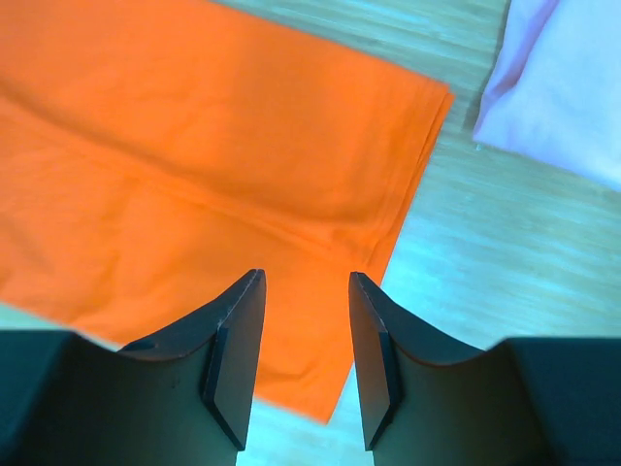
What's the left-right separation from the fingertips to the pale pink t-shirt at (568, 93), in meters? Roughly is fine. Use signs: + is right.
0.16
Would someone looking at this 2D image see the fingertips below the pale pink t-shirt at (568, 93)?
yes
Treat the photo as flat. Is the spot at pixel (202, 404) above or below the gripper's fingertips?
below
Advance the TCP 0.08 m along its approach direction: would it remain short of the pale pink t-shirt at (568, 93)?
yes
